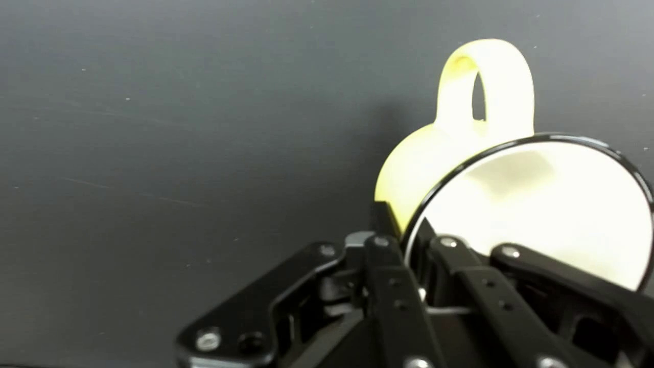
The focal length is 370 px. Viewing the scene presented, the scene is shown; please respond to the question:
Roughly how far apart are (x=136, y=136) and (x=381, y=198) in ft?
0.61

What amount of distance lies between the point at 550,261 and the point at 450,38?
0.16m

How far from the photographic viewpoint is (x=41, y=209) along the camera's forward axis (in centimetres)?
28.8

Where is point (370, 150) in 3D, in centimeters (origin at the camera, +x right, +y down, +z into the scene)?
(2.9, -2.4, 25.8)

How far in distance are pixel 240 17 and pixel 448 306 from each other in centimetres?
20.8

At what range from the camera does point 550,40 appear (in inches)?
9.00

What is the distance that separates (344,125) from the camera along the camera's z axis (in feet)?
0.83

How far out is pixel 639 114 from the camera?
0.24m

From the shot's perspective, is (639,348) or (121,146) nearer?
(639,348)

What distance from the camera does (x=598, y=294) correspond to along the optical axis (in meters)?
0.10

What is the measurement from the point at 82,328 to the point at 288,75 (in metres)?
0.28

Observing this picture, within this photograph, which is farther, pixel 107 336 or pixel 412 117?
pixel 107 336

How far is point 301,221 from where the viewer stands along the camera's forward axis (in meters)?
0.28

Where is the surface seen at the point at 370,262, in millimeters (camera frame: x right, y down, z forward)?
(13, 23, 114)

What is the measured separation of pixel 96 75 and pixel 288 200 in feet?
0.50

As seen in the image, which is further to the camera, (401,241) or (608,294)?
(401,241)

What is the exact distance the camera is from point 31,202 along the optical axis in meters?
0.29

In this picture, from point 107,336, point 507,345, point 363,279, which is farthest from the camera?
point 107,336

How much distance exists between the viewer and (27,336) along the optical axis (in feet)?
1.08

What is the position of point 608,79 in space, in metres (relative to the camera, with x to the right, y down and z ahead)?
(0.174, -0.066, 0.234)

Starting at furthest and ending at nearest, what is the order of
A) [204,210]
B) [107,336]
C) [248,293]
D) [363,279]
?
[107,336], [204,210], [363,279], [248,293]

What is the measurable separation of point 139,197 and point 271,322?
229 millimetres

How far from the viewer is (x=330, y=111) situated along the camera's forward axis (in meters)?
0.25
